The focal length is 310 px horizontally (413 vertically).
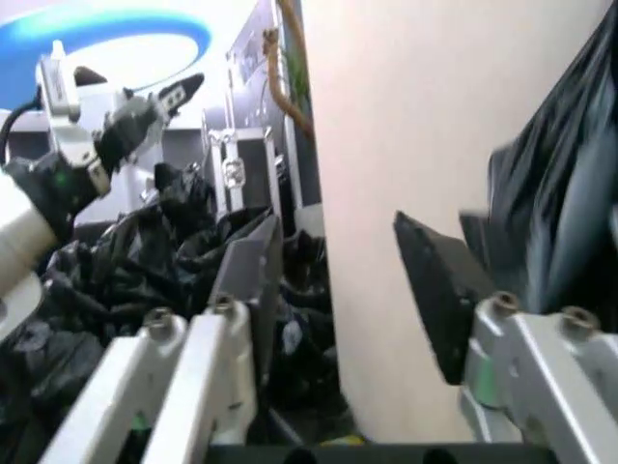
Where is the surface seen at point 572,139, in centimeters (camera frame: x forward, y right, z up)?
(30.2, 25.7, 6.9)

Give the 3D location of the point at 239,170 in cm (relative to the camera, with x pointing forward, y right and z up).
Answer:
(117.8, -24.4, 18.1)

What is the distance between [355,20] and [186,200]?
2.363 ft

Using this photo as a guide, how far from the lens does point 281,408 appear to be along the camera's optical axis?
77.7 cm

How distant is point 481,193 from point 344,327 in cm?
42.1

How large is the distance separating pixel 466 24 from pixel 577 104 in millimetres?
203

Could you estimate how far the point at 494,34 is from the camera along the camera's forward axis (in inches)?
16.54

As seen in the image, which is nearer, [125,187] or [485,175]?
[485,175]

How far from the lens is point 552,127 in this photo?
318mm

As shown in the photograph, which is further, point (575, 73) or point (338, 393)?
point (338, 393)

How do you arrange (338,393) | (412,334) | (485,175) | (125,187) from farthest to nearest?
(125,187)
(338,393)
(412,334)
(485,175)

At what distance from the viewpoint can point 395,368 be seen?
2.096 feet

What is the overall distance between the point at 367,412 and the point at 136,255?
70.1cm

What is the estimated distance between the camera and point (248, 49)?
175.0cm

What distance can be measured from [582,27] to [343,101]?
0.42m

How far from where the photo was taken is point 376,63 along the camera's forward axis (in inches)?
23.89

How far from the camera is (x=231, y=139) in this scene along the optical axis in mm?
1161

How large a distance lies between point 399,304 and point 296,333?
331 mm

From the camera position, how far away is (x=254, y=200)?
47.37 inches

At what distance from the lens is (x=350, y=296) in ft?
2.46

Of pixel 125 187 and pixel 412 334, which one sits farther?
pixel 125 187

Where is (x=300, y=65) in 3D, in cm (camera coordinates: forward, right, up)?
(127.8, -2.0, 51.6)

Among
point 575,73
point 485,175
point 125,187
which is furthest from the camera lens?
point 125,187
